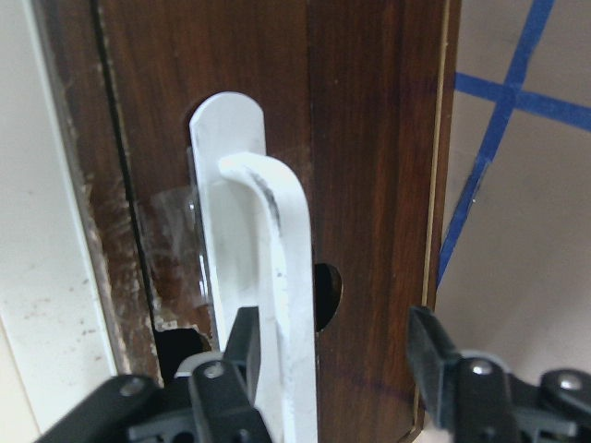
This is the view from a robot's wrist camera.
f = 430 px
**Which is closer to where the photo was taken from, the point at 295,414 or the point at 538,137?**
The point at 295,414.

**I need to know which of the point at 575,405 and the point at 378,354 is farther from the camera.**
The point at 378,354.

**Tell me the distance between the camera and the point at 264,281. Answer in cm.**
About 17.2 cm.

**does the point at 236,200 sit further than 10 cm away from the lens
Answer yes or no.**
Yes.

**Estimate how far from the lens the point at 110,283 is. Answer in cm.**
About 13.8 cm.

